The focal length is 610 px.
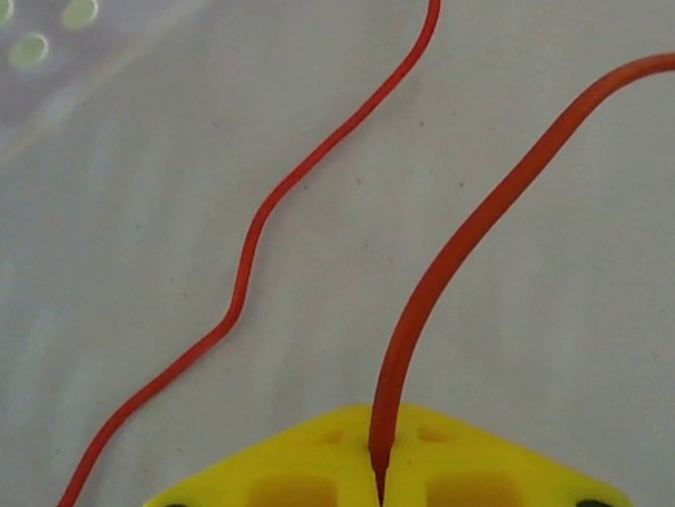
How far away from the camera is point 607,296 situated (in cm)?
14.6

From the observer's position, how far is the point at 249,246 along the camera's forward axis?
149 millimetres

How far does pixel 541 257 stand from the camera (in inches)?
5.83

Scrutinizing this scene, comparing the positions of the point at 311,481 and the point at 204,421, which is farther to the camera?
the point at 204,421

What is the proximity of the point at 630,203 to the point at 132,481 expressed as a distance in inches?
5.35

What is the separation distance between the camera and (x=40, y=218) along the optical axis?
0.15m

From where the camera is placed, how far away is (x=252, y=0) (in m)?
0.16

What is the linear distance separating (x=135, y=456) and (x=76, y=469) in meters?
0.01

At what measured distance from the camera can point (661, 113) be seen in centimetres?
15.6

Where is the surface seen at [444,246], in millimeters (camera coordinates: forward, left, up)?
(148, -26, 2)

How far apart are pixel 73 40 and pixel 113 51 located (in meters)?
0.01

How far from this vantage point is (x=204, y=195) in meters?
0.15

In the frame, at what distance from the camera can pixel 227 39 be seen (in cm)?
16.1

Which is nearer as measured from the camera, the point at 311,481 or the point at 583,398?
the point at 311,481

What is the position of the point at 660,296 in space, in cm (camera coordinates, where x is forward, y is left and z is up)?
(14.5, -8.0, -1.1)

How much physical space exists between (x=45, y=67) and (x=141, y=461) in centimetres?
9.4
